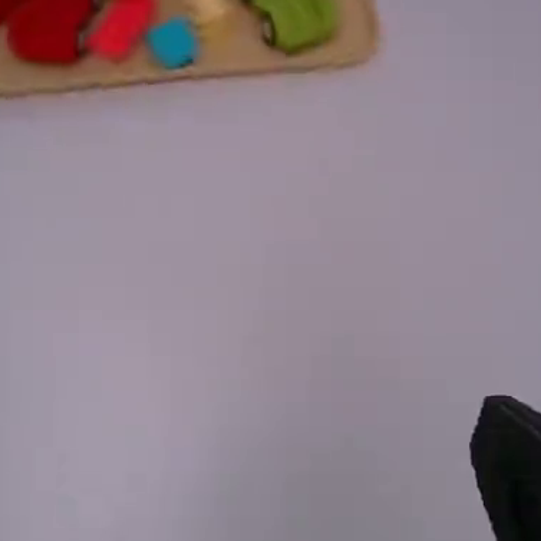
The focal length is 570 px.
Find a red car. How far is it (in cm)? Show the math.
Location: (128, 17)
Edges: (107, 13), (143, 36)
Size in the image = sqrt((143 - 107)**2 + (36 - 13)**2) = 43 px
Physical size ~ 3.6 cm
Depth = focal length * physical size / size in the image = 570 * 3.6 / 43 = 47.7 cm
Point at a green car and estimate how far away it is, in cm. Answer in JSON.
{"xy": [297, 9], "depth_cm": 44.7}
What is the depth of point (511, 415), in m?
0.084
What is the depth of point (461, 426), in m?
0.350
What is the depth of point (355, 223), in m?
0.404
